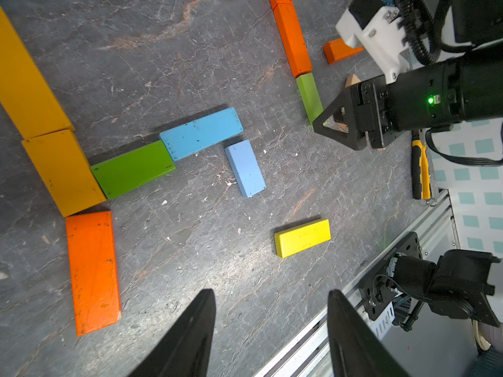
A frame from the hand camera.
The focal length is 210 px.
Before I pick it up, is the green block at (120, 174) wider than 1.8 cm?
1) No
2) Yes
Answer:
2) Yes
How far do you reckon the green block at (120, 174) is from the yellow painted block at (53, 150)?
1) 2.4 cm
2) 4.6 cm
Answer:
2) 4.6 cm
